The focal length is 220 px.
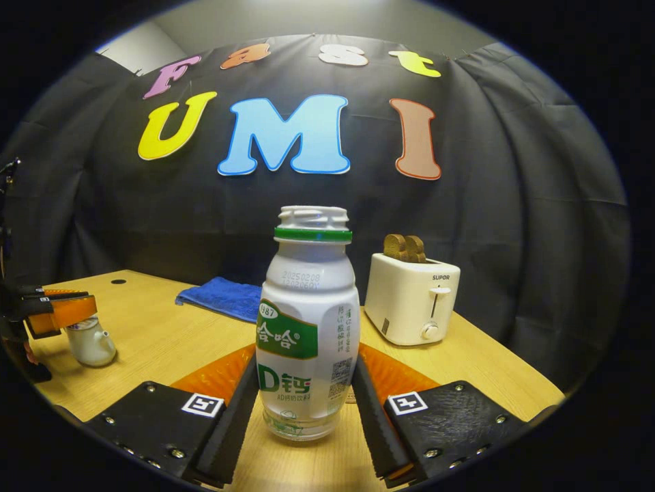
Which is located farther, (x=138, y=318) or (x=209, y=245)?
(x=209, y=245)

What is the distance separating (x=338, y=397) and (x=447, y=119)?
0.803 meters

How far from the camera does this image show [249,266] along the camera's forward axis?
541 mm

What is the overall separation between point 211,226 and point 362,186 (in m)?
0.407

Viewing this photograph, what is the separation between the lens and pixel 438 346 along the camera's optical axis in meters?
0.328

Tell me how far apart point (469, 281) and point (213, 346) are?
2.103 feet

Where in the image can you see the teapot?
(89,344)

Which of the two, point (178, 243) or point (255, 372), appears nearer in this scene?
point (255, 372)

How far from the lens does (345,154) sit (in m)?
0.505

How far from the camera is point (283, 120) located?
0.489 m

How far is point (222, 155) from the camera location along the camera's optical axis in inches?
19.32

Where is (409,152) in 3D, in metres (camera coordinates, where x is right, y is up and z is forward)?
(0.232, 0.290, 0.520)

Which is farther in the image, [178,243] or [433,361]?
[178,243]

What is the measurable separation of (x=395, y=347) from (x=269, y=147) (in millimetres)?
576

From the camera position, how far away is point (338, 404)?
0.103m

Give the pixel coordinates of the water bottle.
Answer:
(308, 328)

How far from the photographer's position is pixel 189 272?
1.800ft

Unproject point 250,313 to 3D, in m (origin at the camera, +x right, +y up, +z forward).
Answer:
(-0.151, -0.153, 0.397)

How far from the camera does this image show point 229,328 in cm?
35.1
